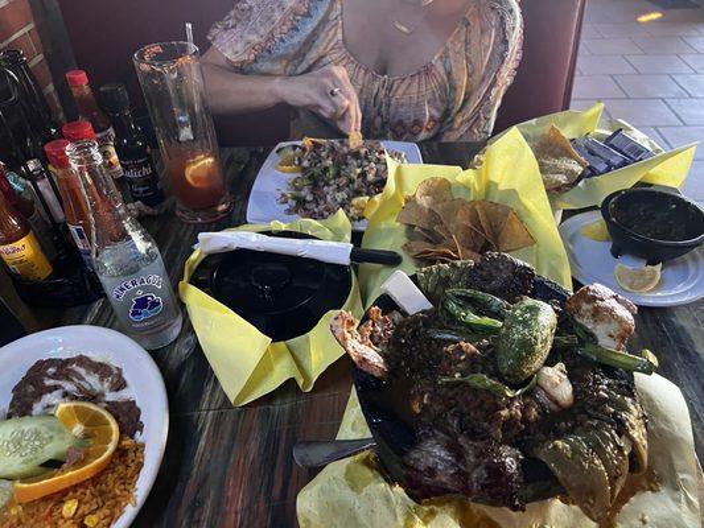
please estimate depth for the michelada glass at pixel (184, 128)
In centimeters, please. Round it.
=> Estimated at 89 centimeters.
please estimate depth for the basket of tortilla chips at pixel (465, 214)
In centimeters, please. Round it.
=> Estimated at 77 centimeters.
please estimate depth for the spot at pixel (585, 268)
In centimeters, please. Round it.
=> Estimated at 78 centimeters.
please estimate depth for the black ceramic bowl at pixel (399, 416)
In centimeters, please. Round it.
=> Estimated at 55 centimeters.
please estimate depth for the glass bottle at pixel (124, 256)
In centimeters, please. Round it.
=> Estimated at 73 centimeters.
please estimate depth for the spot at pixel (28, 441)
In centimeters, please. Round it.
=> Estimated at 64 centimeters.
